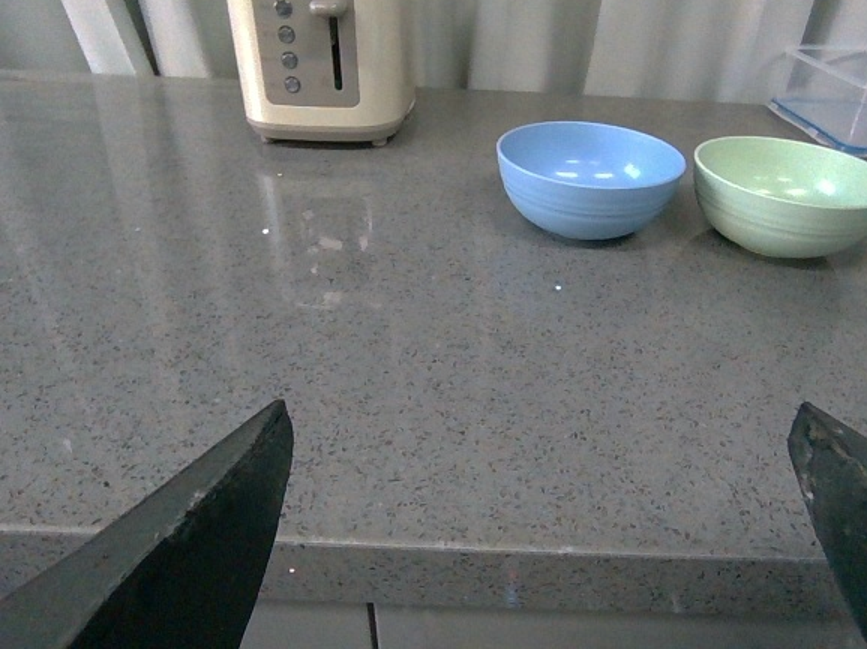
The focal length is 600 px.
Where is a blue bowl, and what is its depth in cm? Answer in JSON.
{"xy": [558, 191], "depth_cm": 37.7}
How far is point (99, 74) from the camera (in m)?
0.795
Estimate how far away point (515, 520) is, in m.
0.231
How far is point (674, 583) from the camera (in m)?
0.227
